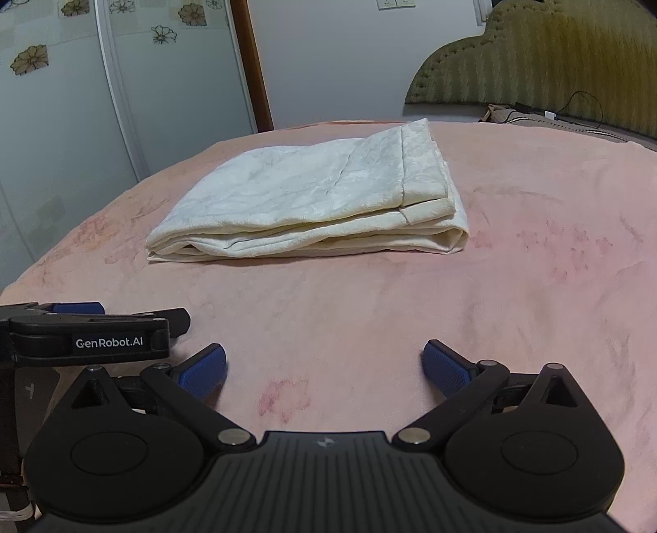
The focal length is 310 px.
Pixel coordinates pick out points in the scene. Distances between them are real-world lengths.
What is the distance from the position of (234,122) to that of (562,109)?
1.62 m

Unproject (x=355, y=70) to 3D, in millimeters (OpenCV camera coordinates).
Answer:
(140, -1007, 1255)

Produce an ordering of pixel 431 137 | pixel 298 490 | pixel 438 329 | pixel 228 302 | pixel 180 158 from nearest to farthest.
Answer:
pixel 298 490, pixel 438 329, pixel 228 302, pixel 431 137, pixel 180 158

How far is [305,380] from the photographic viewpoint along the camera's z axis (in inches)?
5.78

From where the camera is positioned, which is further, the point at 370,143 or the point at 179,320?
the point at 370,143

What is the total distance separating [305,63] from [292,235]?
1524 mm

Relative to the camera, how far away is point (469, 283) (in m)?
0.18

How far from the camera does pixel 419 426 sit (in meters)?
0.06

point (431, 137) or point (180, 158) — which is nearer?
point (431, 137)

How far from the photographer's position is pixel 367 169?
297 mm

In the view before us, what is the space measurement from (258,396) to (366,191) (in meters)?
0.18

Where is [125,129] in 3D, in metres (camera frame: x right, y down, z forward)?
(-0.702, -0.509, 0.803)

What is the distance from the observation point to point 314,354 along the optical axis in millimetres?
159

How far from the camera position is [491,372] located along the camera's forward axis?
81 millimetres

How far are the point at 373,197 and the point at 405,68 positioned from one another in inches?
53.59

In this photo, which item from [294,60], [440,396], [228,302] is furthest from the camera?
[294,60]

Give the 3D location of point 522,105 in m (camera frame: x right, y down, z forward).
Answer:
(0.815, -0.709, 0.930)

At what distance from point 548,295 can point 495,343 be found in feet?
0.20

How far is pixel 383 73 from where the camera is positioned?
3.990 ft

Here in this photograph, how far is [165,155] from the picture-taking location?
1007 mm

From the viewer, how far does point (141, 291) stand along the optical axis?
23.4cm

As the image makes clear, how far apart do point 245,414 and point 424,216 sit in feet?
0.55

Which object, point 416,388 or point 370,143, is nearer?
point 416,388
